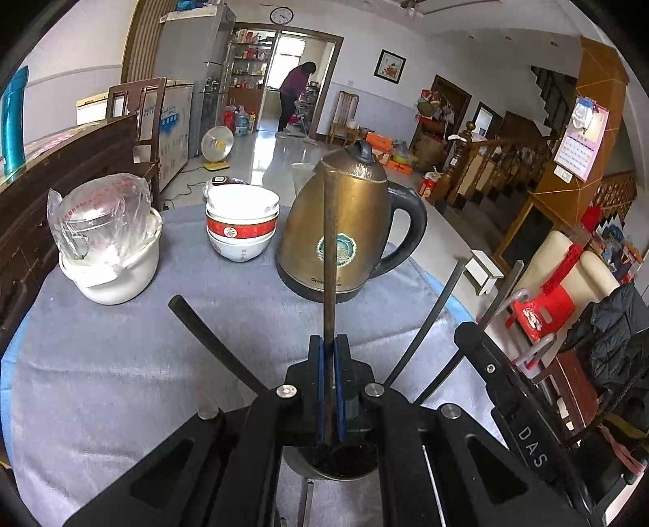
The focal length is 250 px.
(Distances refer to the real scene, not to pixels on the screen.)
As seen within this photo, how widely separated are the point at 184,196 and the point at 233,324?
176.4 centimetres

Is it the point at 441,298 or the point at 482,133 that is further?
the point at 482,133

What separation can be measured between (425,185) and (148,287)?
10.748 feet

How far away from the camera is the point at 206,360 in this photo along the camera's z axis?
270mm

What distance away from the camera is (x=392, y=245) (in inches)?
22.44

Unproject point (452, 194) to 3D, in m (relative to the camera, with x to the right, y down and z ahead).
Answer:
(1.578, -1.027, 2.659)

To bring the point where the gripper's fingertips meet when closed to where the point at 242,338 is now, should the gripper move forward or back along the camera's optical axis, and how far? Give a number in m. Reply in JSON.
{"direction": "forward", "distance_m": 0.177}

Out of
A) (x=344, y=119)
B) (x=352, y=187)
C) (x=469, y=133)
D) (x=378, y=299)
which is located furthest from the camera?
(x=344, y=119)

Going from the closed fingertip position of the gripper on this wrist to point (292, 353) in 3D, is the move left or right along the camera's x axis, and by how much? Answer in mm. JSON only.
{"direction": "left", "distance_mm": 41}

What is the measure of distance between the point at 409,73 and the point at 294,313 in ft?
15.964

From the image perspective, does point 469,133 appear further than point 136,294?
Yes

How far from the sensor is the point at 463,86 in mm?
3208

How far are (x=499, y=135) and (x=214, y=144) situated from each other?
549.1 centimetres

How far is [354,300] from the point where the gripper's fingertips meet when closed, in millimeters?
287

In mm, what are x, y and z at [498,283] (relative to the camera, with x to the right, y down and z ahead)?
(1517, 48, 1779)

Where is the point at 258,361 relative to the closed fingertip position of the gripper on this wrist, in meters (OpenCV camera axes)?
(-0.081, 0.069, 0.159)

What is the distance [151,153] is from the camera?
3.184ft

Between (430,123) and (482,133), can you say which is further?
(430,123)

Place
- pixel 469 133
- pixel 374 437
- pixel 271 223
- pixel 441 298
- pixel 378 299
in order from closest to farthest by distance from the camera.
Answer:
1. pixel 374 437
2. pixel 441 298
3. pixel 271 223
4. pixel 378 299
5. pixel 469 133

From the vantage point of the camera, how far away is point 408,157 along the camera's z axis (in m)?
3.785

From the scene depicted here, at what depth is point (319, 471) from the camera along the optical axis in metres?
0.135

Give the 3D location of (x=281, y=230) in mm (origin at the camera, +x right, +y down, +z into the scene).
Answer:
(-87, -97, 499)

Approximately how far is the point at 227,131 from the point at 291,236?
2.184 metres

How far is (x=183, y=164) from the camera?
76.93 inches

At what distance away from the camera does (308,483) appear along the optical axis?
0.636 feet

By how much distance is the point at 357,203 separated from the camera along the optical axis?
11.86 inches

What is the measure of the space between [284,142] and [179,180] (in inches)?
85.13
